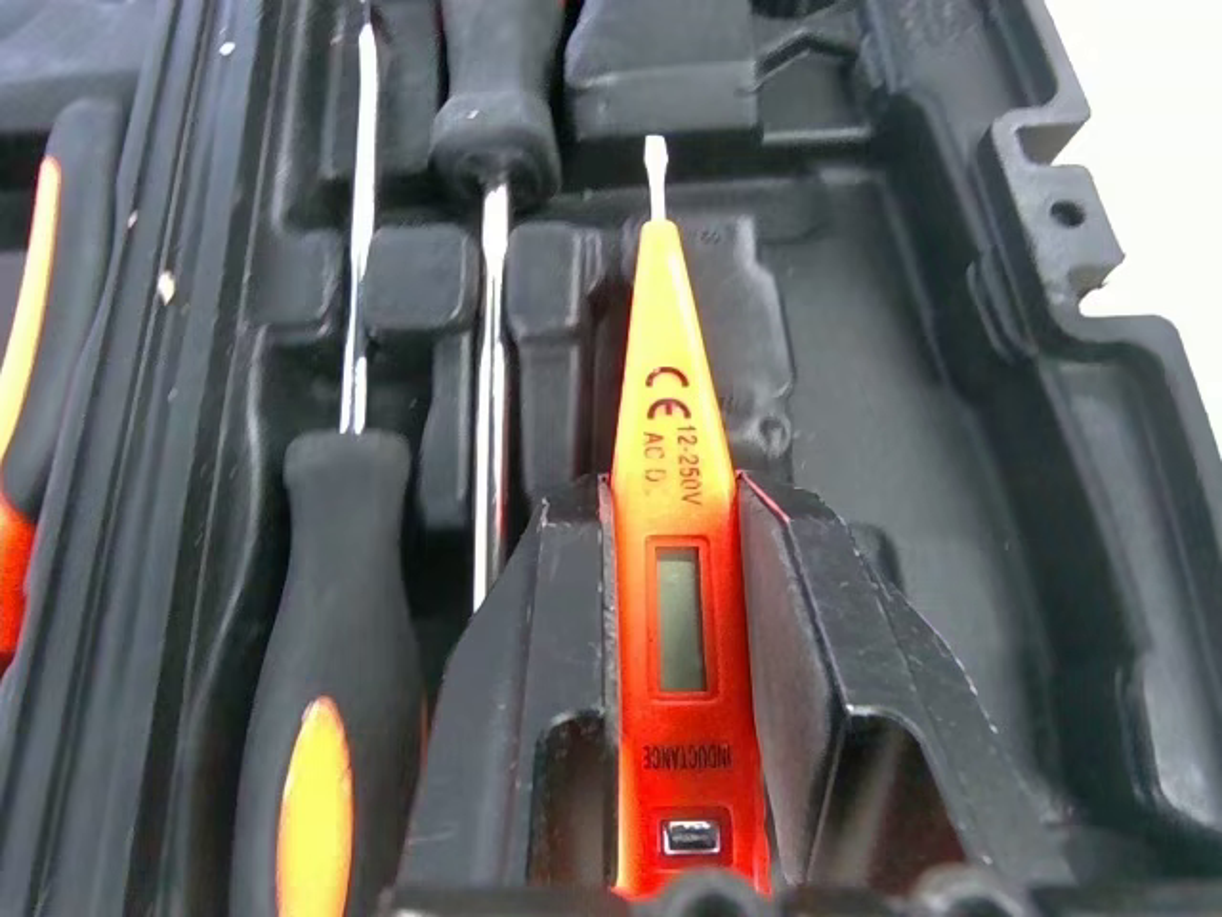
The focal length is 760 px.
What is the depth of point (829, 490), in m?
0.126
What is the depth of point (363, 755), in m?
0.098
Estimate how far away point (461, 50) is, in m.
0.139
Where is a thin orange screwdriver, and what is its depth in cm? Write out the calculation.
Position in the image: (673, 556)
Endpoints: (616, 517), (736, 515)
Size in the image = √((736 - 616)² + (517 - 515)²) = 120 px
True size ≈ 1.5 cm
Distance from the camera = focal length · true size / size in the image = 760 · 1.5 / 120 = 9.5 cm
